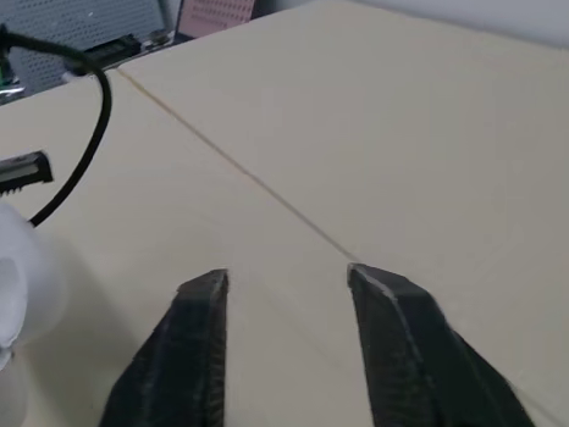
Query: Which of point [446, 358] or point [310, 256] is the shorter distance from the camera?
Result: Point [446, 358]
Query: Can you tell how far point [318, 1] is from the camera (millimeters)? A rough figure will do.
Result: 835 millimeters
Query: Point [221, 188] or point [392, 311], farther from camera?
Result: Point [221, 188]
Query: Find the depth of point [500, 391]. Report lengths in millimeters. A rough figure will do.
Result: 63 millimeters
Query: Depth estimate for point [420, 361], please. Report lengths in millimeters. A rough figure will do.
Result: 65 millimeters
